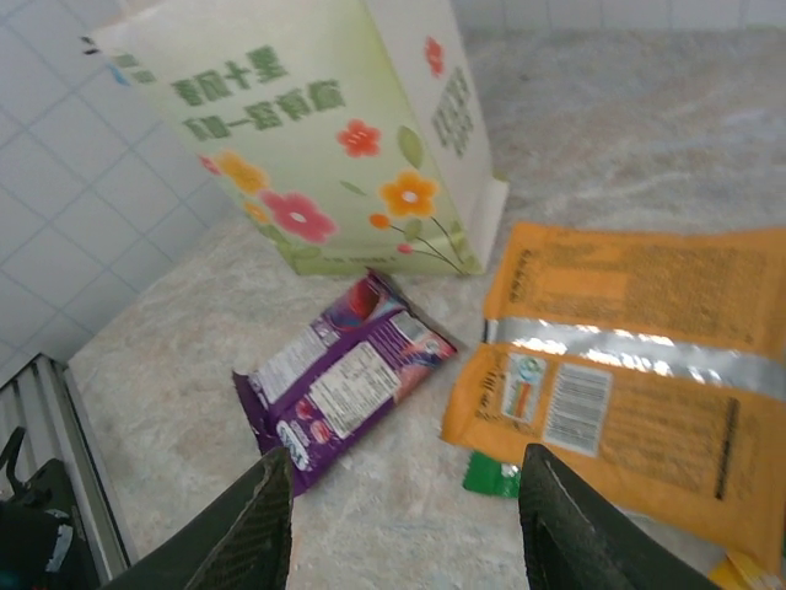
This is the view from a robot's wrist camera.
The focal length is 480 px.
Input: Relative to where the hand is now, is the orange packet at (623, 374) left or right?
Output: I'm going with right.
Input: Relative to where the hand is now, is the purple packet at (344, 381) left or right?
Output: I'm going with left.
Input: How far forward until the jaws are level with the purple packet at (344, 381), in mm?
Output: About 223 mm, forward only.
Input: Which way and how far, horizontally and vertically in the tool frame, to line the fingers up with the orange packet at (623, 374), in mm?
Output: It's 112 mm to the right and 71 mm down in the gripper's frame.
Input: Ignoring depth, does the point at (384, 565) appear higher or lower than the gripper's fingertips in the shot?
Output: The point at (384, 565) is lower in the shot.
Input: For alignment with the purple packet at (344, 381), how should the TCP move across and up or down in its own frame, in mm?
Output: In the gripper's frame, pointing the fingers straight at the purple packet at (344, 381) calls for a shift of 44 mm to the left and 141 mm down.
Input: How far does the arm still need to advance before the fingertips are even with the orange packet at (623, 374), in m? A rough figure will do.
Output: That'd be 0.13 m.
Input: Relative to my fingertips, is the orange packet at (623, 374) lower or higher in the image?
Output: The orange packet at (623, 374) is higher in the image.
